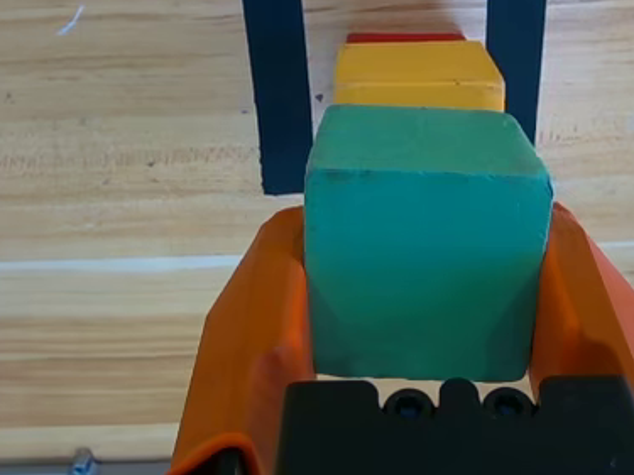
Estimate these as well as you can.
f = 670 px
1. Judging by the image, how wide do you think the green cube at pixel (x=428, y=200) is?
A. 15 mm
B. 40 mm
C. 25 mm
B.
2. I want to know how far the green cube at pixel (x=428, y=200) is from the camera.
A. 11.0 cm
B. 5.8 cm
A.
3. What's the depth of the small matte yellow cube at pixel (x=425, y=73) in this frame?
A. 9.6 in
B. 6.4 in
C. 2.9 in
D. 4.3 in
B.
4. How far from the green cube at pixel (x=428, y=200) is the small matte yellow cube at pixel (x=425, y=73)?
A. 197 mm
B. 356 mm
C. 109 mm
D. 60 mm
D.
